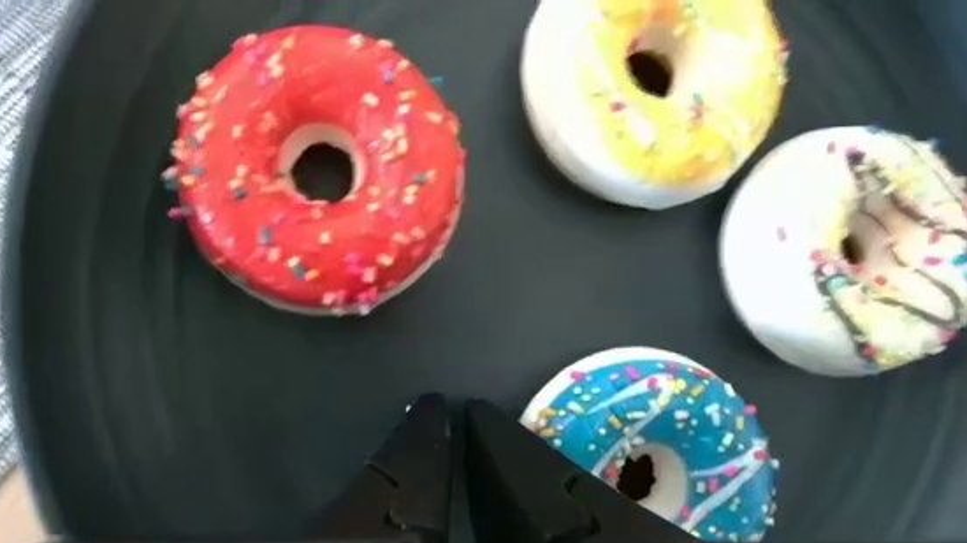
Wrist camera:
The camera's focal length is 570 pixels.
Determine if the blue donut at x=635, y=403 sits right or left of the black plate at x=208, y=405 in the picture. right
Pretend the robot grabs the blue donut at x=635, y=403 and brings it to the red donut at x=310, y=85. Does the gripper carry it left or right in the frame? left
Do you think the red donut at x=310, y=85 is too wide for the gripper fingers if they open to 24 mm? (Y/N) Y
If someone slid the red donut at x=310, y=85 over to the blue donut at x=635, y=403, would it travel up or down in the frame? down
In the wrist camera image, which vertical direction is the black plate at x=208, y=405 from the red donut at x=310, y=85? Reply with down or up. down
